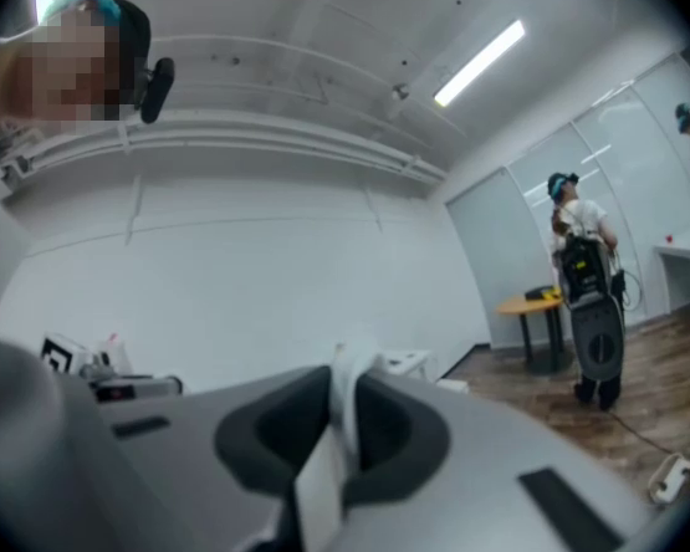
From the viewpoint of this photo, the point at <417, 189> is 3.04 m away.
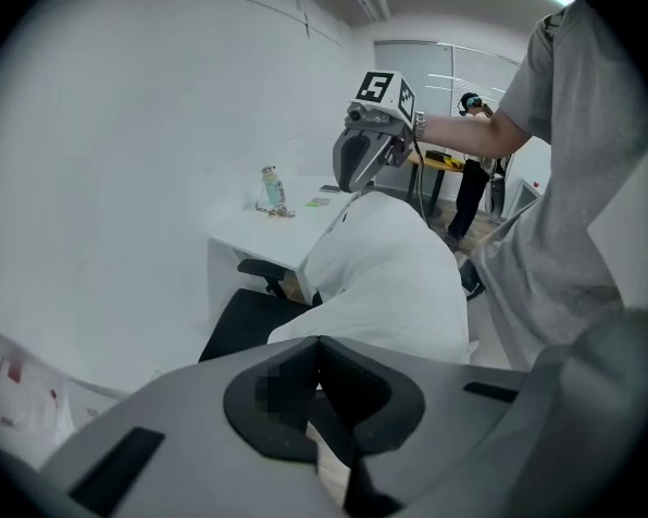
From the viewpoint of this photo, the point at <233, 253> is 0.95 m away.
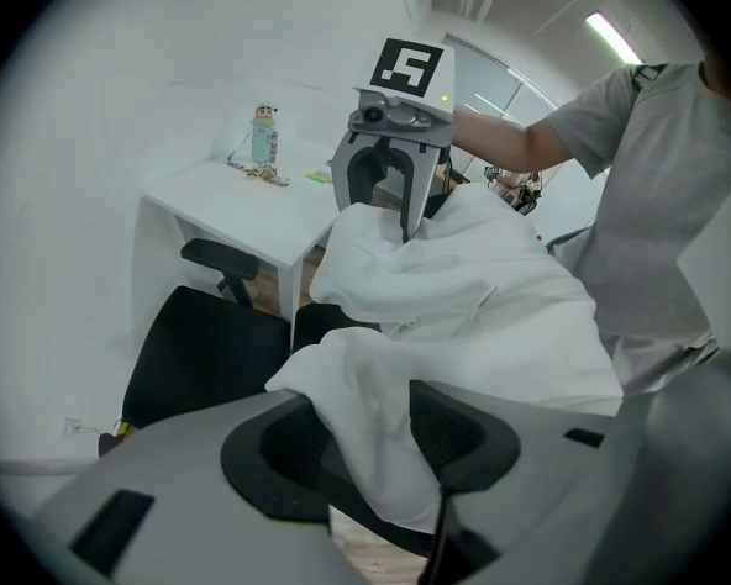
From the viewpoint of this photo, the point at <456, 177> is 1.74 m away.
